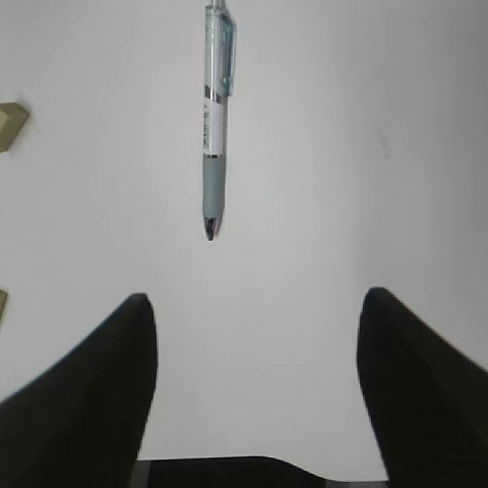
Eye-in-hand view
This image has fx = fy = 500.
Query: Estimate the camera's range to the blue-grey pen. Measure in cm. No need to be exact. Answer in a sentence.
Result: Looking through the camera, the blue-grey pen is about 27 centimetres away.
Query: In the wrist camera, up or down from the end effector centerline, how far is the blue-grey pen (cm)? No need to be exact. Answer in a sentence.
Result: To line the gripper up with the blue-grey pen in its own frame, it must move 6 centimetres up.
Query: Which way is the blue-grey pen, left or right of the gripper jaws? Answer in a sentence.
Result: The lateral correction needed for the blue-grey pen is to the left.
